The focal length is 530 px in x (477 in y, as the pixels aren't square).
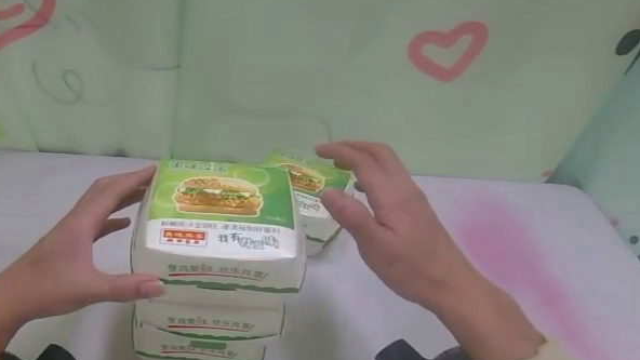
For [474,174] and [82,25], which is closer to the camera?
[82,25]

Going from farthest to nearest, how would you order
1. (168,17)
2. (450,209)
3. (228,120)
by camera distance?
(450,209), (228,120), (168,17)

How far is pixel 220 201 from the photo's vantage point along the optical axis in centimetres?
37.4

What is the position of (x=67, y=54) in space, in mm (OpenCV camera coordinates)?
(-297, -171, 585)

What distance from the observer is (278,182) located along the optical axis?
404 millimetres

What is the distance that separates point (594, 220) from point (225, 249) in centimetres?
60.1

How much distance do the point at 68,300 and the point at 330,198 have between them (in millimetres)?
198

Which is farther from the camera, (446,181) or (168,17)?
(446,181)

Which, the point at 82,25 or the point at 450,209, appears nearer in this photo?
the point at 82,25

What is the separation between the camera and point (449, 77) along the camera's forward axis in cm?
70.0

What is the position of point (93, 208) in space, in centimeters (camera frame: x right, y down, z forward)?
(-16.5, 2.4, 36.7)

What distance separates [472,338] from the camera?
0.39 metres

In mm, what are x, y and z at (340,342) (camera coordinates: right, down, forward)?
(18, 180, 554)

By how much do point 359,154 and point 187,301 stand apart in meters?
0.18

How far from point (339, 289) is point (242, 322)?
215mm

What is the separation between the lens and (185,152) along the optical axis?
27.55 inches

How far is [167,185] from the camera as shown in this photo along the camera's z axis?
14.94 inches

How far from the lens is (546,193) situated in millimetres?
838

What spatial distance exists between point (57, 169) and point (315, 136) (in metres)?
0.35

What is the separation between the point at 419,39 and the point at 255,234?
0.39 metres

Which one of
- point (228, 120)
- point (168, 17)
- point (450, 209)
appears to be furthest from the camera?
point (450, 209)

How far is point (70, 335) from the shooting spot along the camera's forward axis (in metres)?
0.47

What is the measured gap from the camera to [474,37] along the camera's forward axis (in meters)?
0.66
